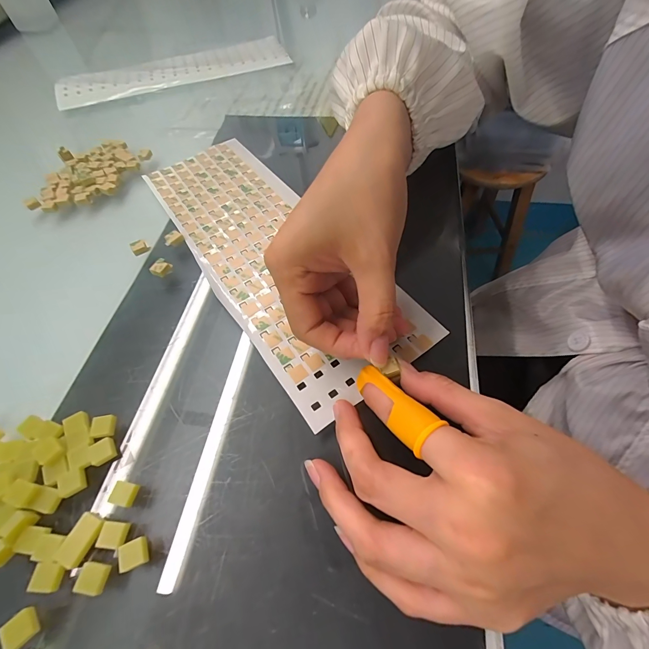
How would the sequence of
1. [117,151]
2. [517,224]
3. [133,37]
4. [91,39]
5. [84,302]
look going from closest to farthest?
1. [117,151]
2. [91,39]
3. [133,37]
4. [517,224]
5. [84,302]

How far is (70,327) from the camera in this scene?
1231 mm

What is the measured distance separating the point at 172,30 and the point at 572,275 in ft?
3.242

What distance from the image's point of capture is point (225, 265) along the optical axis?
24.4 centimetres

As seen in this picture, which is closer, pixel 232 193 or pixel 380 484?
pixel 380 484

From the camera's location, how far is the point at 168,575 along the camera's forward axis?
0.671 metres

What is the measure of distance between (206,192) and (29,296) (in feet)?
3.915

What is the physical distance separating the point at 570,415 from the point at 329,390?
24.9cm

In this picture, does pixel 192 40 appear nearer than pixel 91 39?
No

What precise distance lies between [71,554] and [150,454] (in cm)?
78.3

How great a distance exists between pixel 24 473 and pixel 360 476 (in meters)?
0.173

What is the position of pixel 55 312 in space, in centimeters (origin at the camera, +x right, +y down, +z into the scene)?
(-95.3, -4.3, 116.3)

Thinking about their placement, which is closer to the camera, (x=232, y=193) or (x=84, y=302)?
(x=232, y=193)

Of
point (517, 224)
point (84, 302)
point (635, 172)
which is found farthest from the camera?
point (84, 302)

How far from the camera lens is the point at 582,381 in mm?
297

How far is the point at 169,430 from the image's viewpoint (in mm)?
870

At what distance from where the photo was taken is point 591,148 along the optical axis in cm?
23.6

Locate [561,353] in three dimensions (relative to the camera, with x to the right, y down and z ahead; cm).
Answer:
(23.3, 2.8, 32.3)

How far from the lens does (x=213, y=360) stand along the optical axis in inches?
37.55

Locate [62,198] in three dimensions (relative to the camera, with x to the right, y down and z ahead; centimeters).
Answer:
(-23.1, -11.2, 29.0)

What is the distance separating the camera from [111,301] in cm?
127.7

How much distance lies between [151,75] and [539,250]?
1.263 meters

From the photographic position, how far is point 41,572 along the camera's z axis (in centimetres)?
14.5
